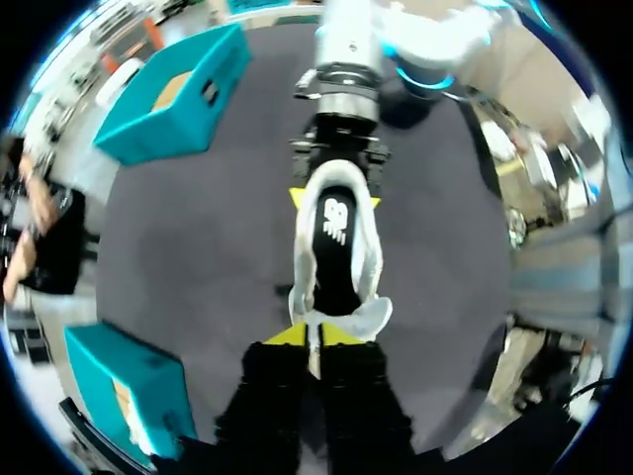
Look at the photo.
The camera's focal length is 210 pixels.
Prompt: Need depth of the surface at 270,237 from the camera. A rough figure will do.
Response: Around 32 cm.

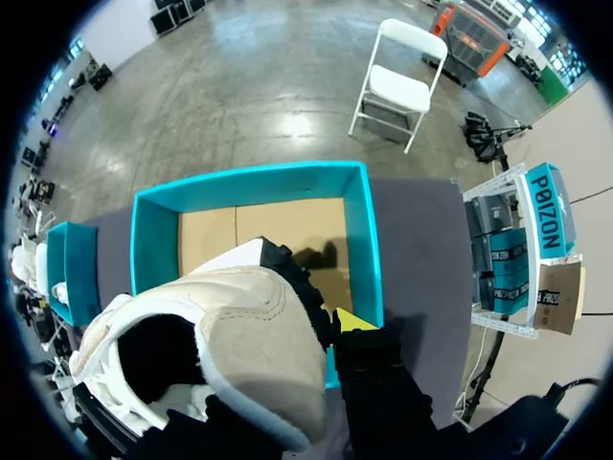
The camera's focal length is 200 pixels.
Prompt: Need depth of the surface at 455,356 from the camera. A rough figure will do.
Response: Around 36 cm.

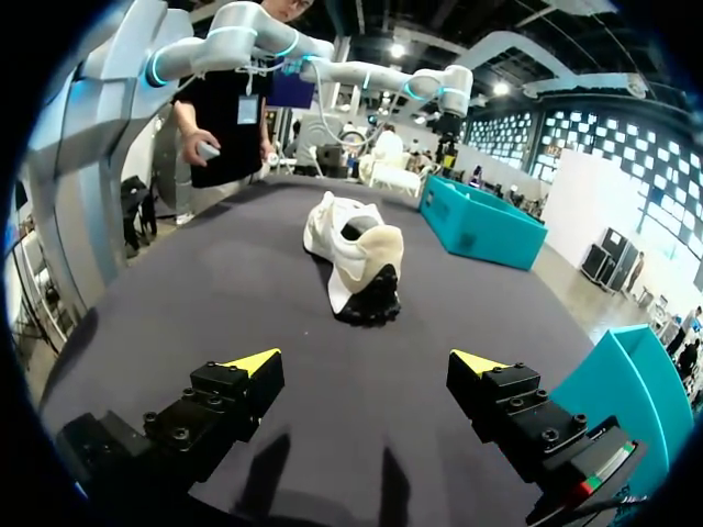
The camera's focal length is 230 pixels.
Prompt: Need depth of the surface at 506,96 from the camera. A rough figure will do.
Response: Around 445 cm.

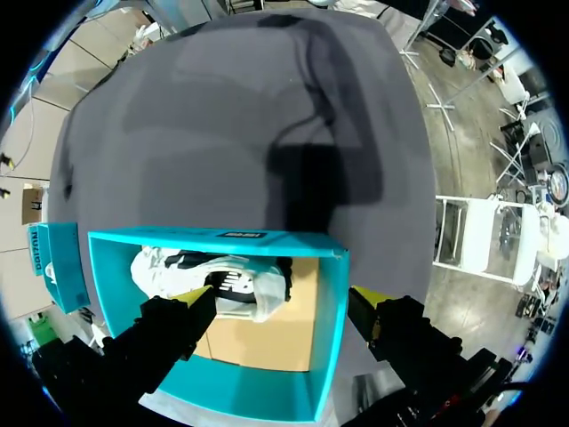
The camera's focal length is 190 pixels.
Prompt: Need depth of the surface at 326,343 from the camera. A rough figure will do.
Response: Around 18 cm.

